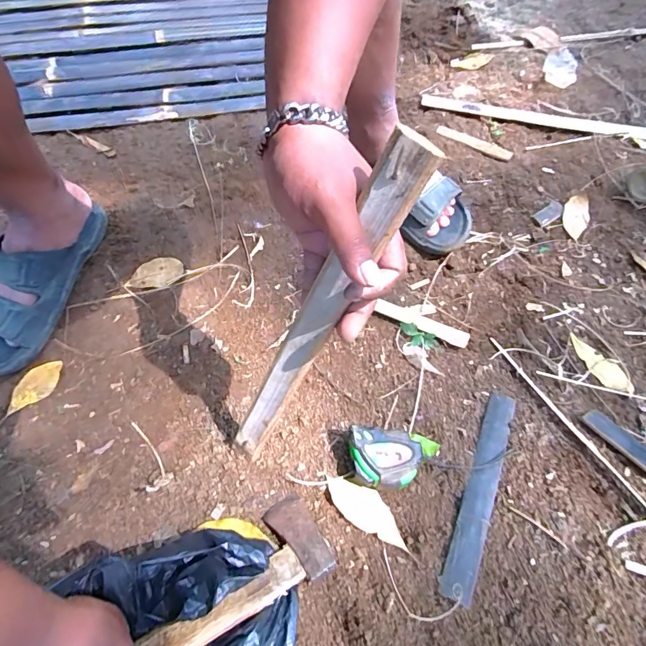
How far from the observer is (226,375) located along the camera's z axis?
568mm

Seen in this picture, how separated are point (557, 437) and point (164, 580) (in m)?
0.47

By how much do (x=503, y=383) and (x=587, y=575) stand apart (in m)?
0.22

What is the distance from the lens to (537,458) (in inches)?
19.72

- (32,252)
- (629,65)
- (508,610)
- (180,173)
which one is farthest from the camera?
(629,65)

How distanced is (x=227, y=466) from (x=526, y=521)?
337 mm

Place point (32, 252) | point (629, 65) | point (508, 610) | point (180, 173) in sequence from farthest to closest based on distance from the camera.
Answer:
point (629, 65)
point (180, 173)
point (32, 252)
point (508, 610)

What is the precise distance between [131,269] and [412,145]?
540 mm

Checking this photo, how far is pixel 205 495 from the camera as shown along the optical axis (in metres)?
0.49

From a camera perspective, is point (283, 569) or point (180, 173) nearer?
point (283, 569)

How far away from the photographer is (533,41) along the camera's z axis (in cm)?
91.9

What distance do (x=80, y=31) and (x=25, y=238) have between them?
60.0cm

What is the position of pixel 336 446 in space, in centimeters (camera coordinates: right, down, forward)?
(1.7, 15.0, 51.8)

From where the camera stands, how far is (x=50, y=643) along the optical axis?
0.898 ft

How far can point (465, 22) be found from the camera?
962 millimetres

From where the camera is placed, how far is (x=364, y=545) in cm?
45.7

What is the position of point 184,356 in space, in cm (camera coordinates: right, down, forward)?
(-18.9, 4.6, 58.4)

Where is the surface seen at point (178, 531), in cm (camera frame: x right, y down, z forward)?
(-15.8, 22.8, 46.8)

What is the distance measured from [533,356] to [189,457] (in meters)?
0.47

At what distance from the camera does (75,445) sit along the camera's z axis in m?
0.53

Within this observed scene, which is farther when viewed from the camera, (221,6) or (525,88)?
(221,6)

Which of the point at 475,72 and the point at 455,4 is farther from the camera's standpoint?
the point at 455,4

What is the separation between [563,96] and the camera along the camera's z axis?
2.799ft
